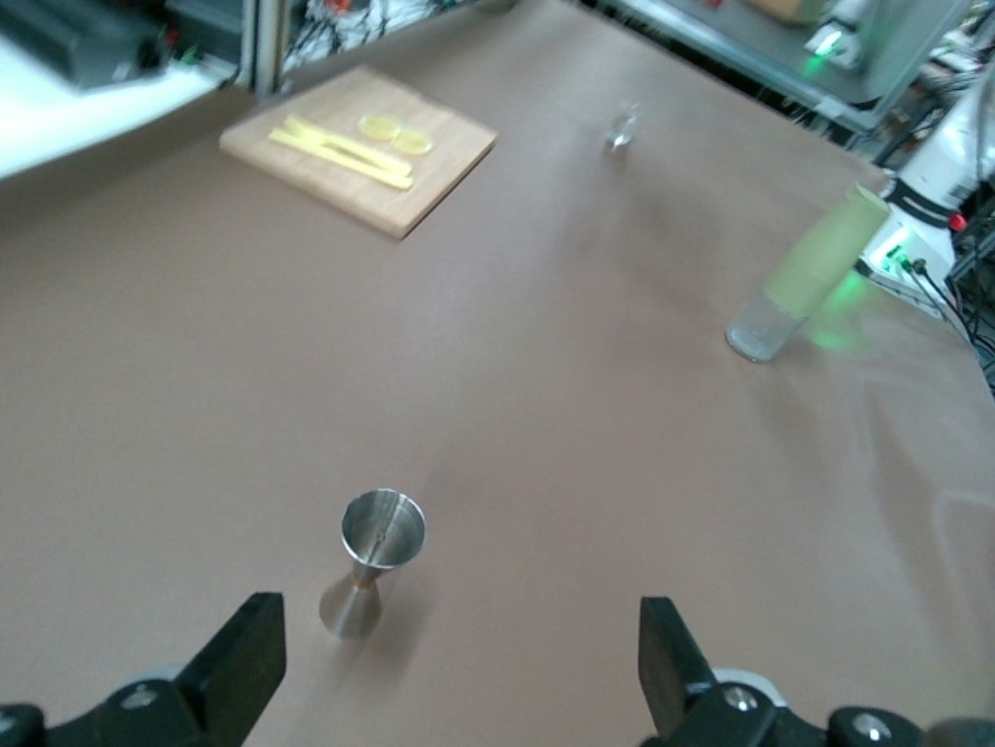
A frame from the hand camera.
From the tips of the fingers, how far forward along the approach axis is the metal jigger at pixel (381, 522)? Roughly 17.9 centimetres.
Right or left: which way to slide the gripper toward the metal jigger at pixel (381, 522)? Left.
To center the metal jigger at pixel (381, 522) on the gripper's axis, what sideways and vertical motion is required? 6.0 centimetres to the left; 3.5 centimetres down.
